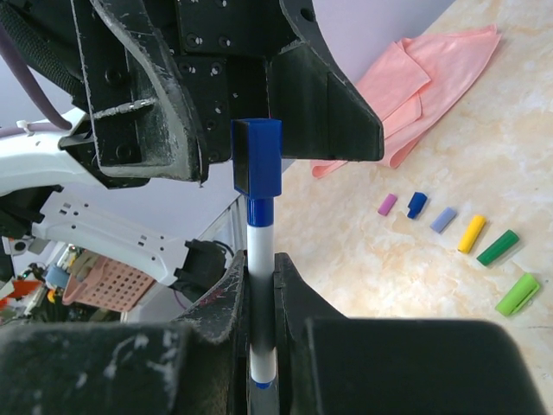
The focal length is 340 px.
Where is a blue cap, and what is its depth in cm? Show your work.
Location: (417, 202)
Opposite edges: (409, 218), (422, 193)
Size in the image = √((422 - 409)² + (218 - 193)²) = 28 px
Physical size ≈ 3.4 cm
Depth = focal length × physical size / size in the image = 340 × 3.4 / 28 = 41.3 cm
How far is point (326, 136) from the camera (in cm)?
12.8
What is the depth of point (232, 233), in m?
0.774
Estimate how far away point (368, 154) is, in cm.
10.9
